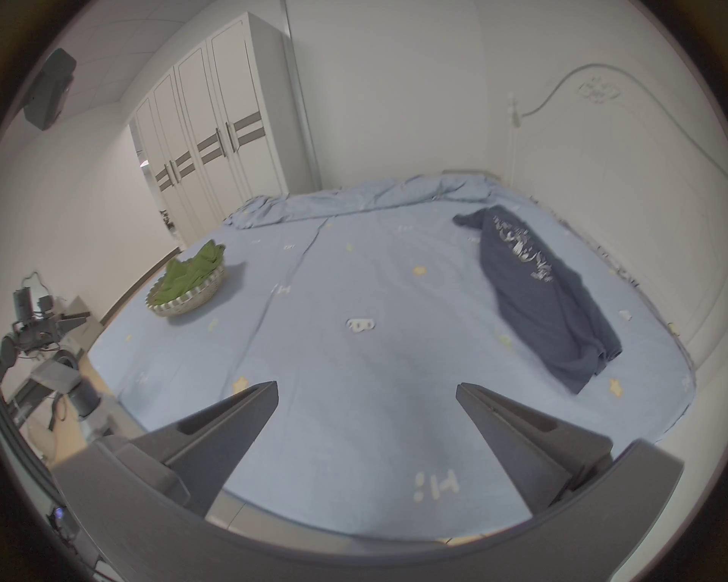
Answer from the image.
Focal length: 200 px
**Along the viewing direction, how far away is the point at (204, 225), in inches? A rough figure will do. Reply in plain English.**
The z-distance from the camera to the point at (204, 225) is 63 inches.

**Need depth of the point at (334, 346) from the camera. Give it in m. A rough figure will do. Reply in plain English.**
Along the camera's viewing axis, the point at (334, 346) is 0.31 metres out.

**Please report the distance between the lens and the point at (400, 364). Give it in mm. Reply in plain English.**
The estimated depth of the point at (400, 364) from the camera is 267 millimetres.

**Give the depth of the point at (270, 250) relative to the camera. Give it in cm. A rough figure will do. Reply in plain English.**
The point at (270, 250) lies at roughly 64 centimetres from the camera.

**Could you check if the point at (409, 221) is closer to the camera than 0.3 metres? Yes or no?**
No.

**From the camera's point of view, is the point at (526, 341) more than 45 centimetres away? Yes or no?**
No.

